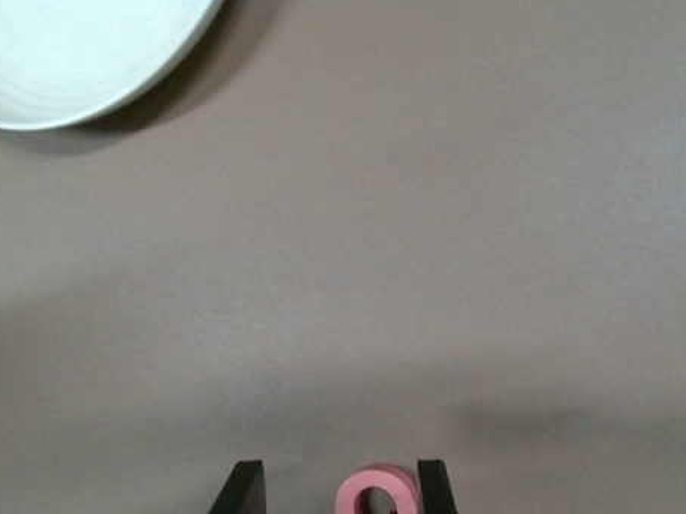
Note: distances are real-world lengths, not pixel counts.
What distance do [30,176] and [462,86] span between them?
211 millimetres

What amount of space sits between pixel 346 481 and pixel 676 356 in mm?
131

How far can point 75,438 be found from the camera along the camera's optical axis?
277 mm

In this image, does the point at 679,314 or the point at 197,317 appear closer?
the point at 679,314

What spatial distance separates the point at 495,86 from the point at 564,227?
61mm

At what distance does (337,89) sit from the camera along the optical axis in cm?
24.6

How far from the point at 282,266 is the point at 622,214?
0.445 feet

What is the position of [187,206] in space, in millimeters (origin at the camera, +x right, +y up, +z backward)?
(-69, 22, -265)

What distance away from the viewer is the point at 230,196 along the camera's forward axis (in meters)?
0.258

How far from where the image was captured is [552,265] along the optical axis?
0.702 ft

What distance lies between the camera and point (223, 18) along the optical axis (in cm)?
26.5

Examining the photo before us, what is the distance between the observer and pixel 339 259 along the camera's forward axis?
0.241 metres

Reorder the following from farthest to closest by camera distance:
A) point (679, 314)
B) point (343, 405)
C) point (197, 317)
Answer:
point (197, 317) → point (343, 405) → point (679, 314)

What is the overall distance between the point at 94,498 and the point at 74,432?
0.032 m

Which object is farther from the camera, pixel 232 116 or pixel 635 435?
pixel 232 116

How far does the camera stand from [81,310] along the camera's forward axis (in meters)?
0.280

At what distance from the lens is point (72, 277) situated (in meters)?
0.282

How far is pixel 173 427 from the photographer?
0.856 feet

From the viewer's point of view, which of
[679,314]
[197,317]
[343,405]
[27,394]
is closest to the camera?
[679,314]

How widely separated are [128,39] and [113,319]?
12.9 centimetres

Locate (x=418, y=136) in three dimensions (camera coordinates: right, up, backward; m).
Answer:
(0.031, 0.048, -0.233)

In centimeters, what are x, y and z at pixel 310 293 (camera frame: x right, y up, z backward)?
(-1.3, -1.5, -24.4)

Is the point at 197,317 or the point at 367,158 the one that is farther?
the point at 197,317
